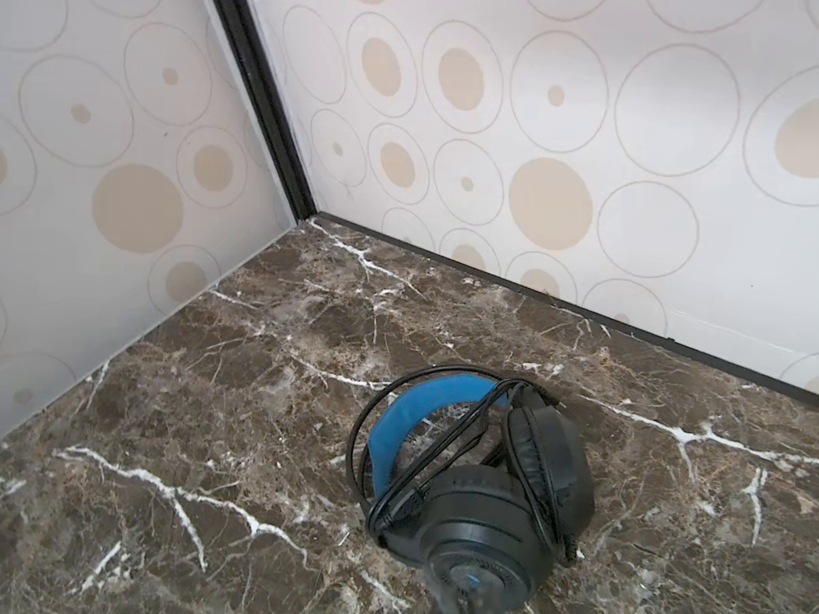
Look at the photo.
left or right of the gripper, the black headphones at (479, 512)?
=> Right
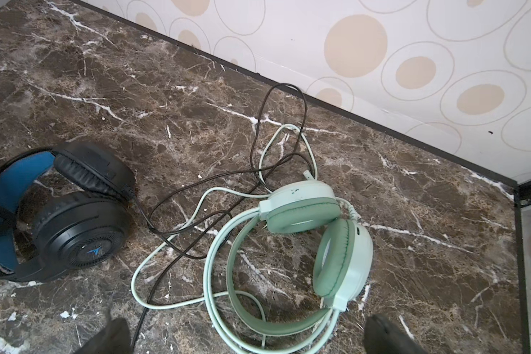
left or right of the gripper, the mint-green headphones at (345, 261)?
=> Right
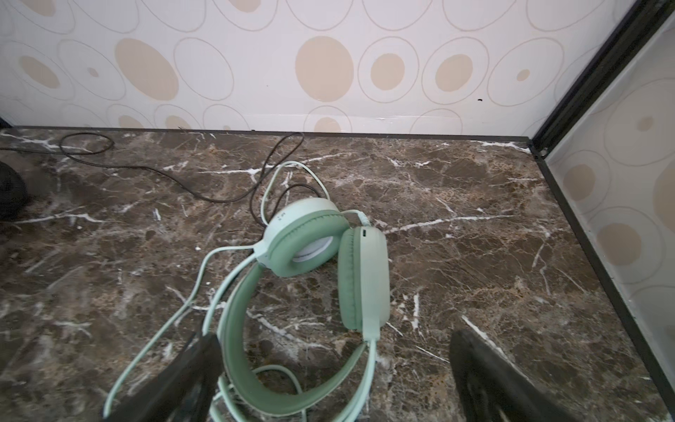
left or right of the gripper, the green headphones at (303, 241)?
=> Left
